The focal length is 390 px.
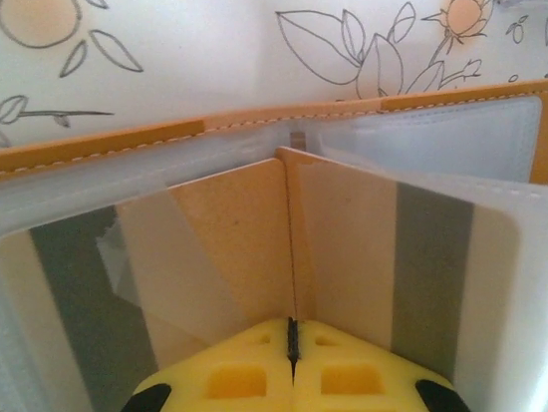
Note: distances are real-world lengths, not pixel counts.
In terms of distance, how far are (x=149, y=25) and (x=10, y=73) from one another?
0.026m

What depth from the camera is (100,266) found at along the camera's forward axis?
71 mm

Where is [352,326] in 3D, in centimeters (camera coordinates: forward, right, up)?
(8.2, 1.7, -2.5)

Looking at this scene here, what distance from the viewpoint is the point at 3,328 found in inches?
2.65

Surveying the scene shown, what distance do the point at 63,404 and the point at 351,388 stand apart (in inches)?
2.14

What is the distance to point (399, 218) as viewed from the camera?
0.066 meters

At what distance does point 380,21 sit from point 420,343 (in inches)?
2.98

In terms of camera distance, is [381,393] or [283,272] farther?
[283,272]

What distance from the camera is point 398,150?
0.095 meters

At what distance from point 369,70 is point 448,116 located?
0.079 feet

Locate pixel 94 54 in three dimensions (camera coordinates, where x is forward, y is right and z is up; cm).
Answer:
(7.3, -3.4, 2.8)

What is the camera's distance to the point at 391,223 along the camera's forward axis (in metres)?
0.067

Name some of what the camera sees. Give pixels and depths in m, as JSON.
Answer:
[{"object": "tan credit card", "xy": [232, 245], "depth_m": 0.081}]

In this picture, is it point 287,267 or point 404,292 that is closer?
point 404,292

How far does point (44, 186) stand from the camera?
6.8 cm

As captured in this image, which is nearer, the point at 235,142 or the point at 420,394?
the point at 420,394

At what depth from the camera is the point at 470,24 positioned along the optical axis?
0.354 feet

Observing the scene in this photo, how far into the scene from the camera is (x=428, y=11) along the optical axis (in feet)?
0.329
